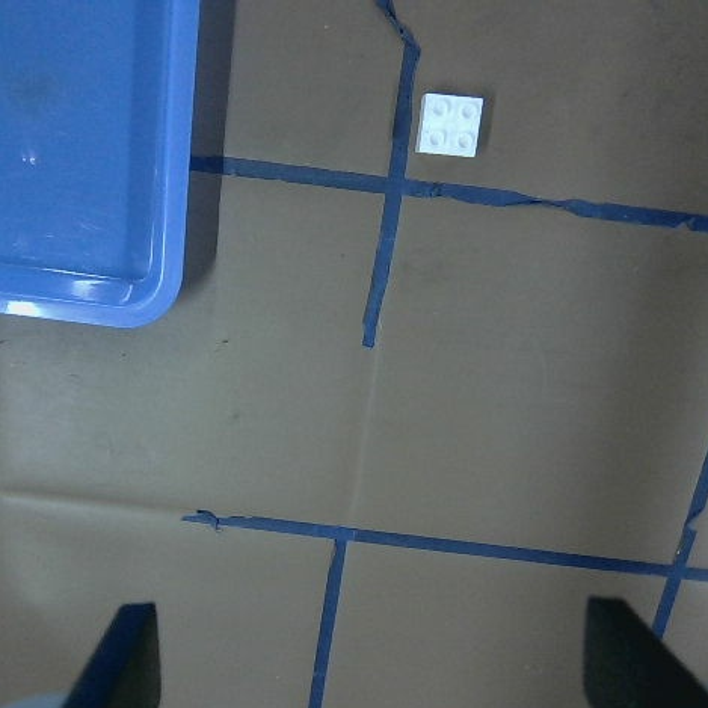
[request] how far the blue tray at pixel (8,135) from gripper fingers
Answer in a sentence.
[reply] The Euclidean distance from the gripper fingertips to the blue tray is 0.38 meters.
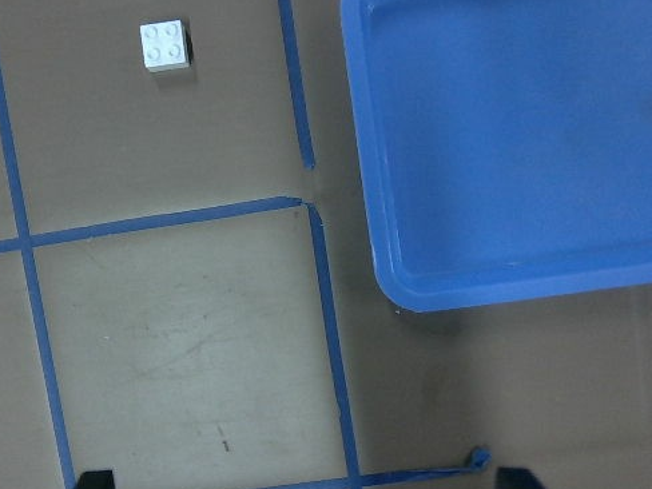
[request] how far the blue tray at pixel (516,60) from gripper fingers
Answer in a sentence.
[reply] The Euclidean distance from the gripper fingertips to the blue tray is 0.42 meters.
